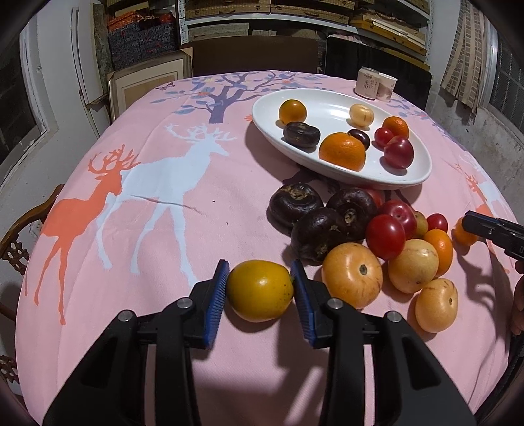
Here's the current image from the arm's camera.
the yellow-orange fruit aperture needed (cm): 3.6
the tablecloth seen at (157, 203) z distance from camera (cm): 17.2
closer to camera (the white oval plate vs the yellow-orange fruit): yellow-orange fruit
